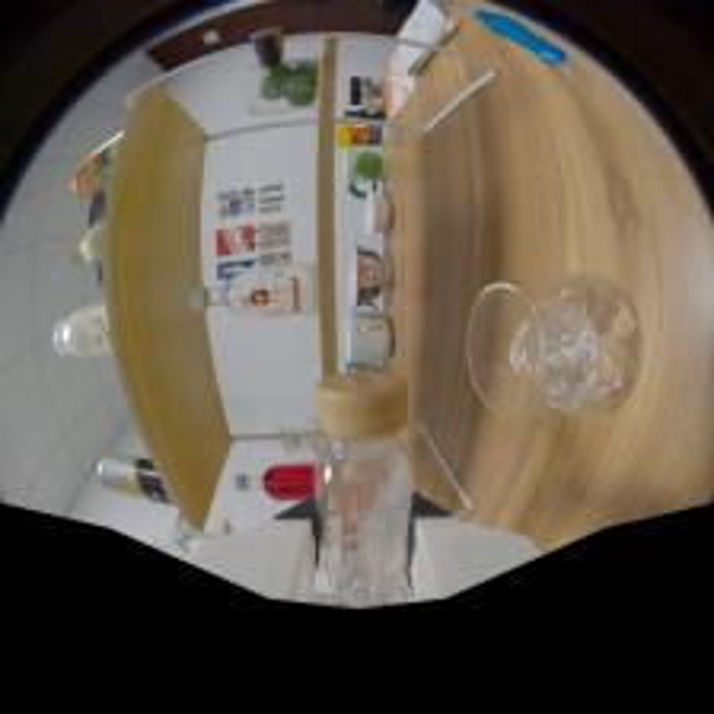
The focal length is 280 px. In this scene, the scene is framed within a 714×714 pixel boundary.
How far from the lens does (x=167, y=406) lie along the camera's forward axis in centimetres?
22.7

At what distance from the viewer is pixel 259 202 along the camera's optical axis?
1679 millimetres

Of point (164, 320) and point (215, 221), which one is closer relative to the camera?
point (164, 320)

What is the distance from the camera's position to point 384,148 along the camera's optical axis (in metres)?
0.519

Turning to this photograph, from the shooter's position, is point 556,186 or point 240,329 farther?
point 240,329

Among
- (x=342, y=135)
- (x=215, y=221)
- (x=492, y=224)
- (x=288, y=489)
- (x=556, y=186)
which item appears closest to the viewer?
(x=556, y=186)

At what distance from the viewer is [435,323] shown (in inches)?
15.04

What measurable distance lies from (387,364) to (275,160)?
1841 millimetres

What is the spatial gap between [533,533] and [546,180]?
27.9 cm

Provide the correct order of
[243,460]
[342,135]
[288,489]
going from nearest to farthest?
[288,489]
[342,135]
[243,460]

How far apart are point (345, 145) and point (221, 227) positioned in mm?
1609

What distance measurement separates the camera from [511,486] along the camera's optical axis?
20.7cm

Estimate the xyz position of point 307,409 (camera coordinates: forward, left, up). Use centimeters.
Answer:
(200.2, 36.4, -37.2)

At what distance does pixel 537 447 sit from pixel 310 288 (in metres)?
0.209

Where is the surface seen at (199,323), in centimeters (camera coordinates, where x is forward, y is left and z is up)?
(32.1, 20.6, 4.6)

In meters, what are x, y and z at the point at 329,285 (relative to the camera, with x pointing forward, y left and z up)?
(0.166, 0.017, 0.045)

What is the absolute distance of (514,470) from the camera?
20.6cm

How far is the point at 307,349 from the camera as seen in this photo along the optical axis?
2098 millimetres

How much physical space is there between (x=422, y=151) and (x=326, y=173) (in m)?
0.304

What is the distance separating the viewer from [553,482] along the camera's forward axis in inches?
6.05

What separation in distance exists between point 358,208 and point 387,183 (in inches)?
56.35

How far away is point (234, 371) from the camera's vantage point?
2.077m

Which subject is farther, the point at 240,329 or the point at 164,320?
the point at 240,329
